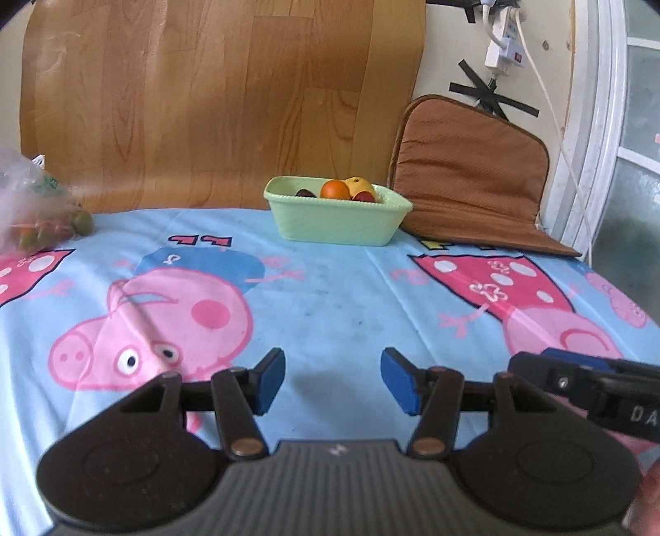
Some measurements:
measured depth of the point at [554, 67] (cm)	41.7
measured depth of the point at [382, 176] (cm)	50.9
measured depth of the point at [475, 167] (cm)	49.7
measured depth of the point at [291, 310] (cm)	22.7
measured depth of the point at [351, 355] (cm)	19.4
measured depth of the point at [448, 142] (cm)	46.9
